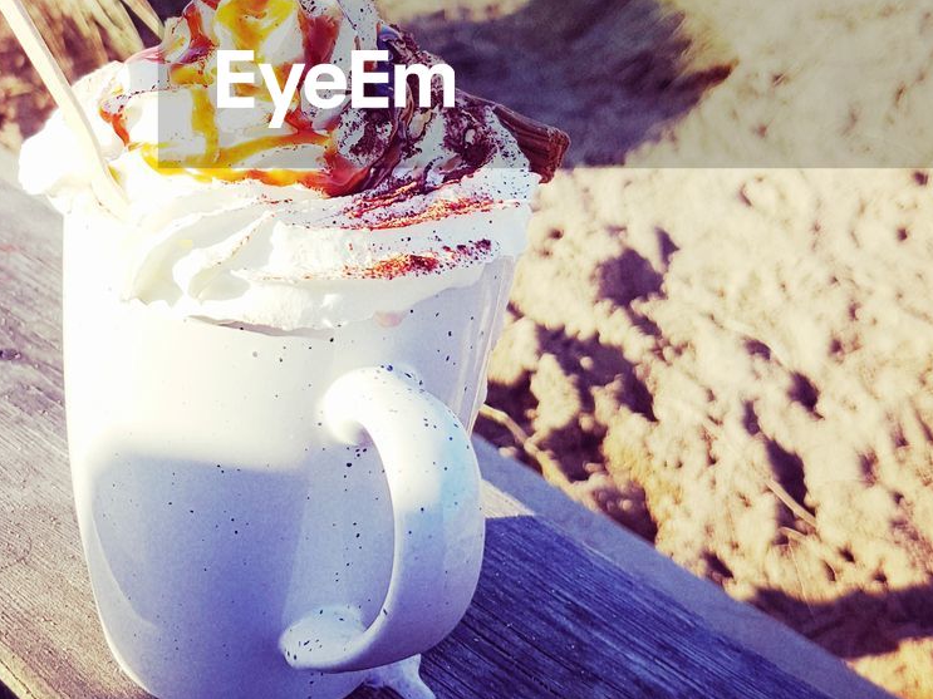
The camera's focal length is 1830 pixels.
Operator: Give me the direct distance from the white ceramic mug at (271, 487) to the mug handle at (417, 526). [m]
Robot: 0.043 m.
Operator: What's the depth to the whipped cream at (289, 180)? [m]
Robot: 0.382 m.
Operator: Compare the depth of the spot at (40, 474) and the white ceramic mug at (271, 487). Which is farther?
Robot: The spot at (40, 474).
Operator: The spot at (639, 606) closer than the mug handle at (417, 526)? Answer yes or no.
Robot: No.
